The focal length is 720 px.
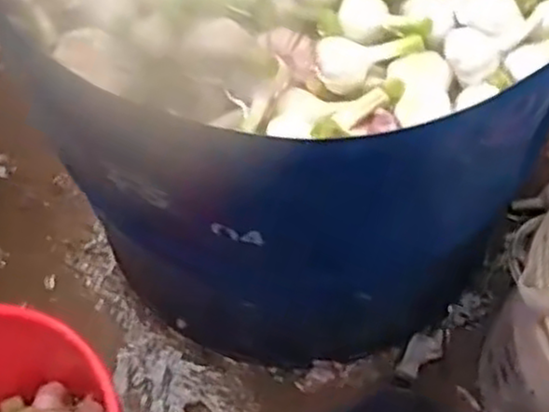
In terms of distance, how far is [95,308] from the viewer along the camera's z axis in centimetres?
102.0

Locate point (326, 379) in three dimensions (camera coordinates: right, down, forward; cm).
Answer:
(7.1, 23.5, 95.5)

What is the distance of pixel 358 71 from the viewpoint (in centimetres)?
54.8

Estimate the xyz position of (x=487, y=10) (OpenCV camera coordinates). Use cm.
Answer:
(16.9, -15.3, 57.6)

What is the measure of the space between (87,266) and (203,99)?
575mm

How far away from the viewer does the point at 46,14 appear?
0.573m

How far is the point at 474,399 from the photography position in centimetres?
96.6

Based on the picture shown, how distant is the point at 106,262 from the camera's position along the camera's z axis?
3.406 ft

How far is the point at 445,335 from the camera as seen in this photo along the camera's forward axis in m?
0.979

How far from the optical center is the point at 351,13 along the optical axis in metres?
0.573

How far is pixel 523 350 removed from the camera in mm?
764

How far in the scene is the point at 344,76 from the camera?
54.4cm

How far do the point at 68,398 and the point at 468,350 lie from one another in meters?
0.541

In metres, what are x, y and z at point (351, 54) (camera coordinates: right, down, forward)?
(0.058, -0.112, 0.543)
